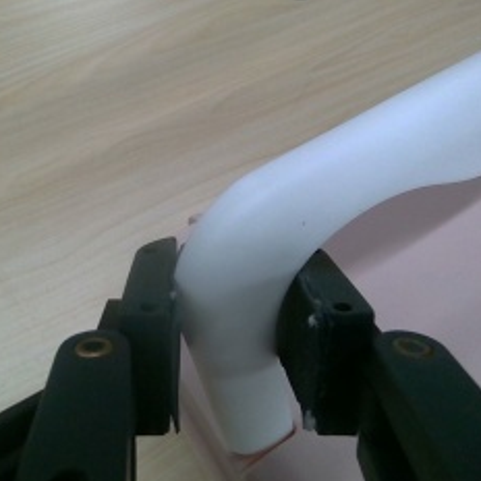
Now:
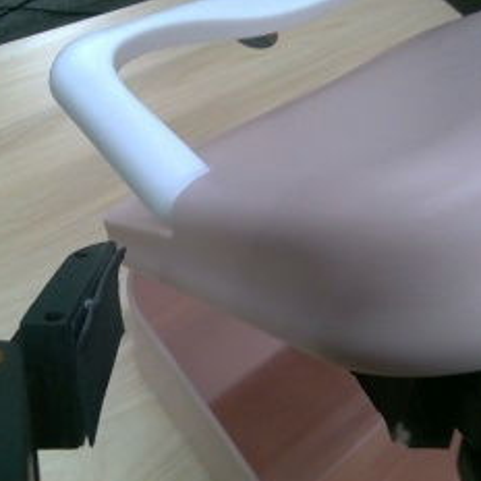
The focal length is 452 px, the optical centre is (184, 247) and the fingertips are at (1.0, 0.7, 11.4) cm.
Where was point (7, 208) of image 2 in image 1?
[9, 171]
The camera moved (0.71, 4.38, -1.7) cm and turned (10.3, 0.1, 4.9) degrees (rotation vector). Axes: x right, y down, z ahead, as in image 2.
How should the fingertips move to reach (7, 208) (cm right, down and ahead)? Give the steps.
In image 1: (9, 171)
Lens distortion: small
Without the rotation = (9, 171) rotated by (-10.3, -0.1, -4.9) degrees = (8, 268)
Parallax in y = 268 − 208 = 60 px
Pixels from centre = 268 − 247 = 21 px
Depth = (focal length × move down − pixels from centre × move ahead) / parallax = (452 × 4.38 − 21 × (-1.7)) / 60 = (1979.76 − (-35.7)) / 60 = 2015.46 / 60 = 33.6 cm
Right of the camera = (x − centre x) × depth / focal length = (7 − 184) × 33.6 / 452 = -13.2 cm
Down from the camera = (y − centre y) × depth / focal length = (208 − 247) × 33.6 / 452 = -2.9 cm
From the fingertips = (right, down, depth) − fingertips = (-13.2, -2.9, 33.6) − (1.0, 0.7, 11.4) = (-14.2, -3.6, 22.2) cm
Between the fingers? no
